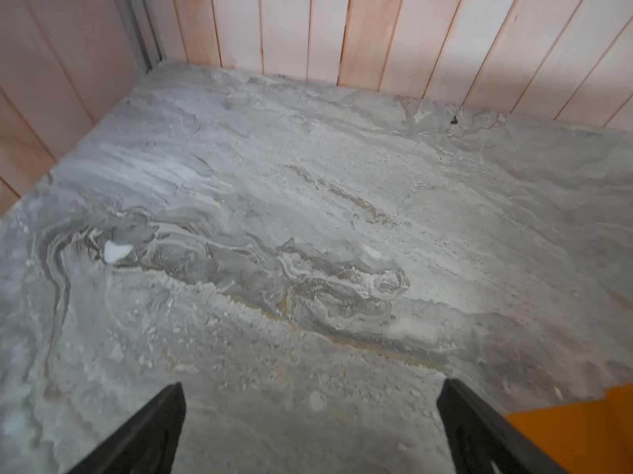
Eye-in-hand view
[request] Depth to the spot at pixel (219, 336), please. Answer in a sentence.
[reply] From the viewpoint of this photo, the spot at pixel (219, 336) is 17.2 centimetres away.
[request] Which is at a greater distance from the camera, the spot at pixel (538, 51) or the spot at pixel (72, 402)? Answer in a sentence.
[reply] Measured from the camera, the farther of the spot at pixel (538, 51) and the spot at pixel (72, 402) is the spot at pixel (538, 51).
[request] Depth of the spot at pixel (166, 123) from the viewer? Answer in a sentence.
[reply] Judging by eye, the spot at pixel (166, 123) is 30.0 centimetres from the camera.
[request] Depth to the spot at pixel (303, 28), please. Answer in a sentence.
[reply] The spot at pixel (303, 28) sits 37.1 centimetres from the camera.
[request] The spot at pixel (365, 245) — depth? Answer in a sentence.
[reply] Relative to the camera, the spot at pixel (365, 245) sits at a depth of 22.7 centimetres.
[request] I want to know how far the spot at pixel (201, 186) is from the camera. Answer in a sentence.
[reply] From where the picture was taken, the spot at pixel (201, 186) is about 24.7 centimetres away.
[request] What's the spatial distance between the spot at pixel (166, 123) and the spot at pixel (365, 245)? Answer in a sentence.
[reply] In the real scene, the spot at pixel (166, 123) and the spot at pixel (365, 245) are separated by 25.7 centimetres, point to point.
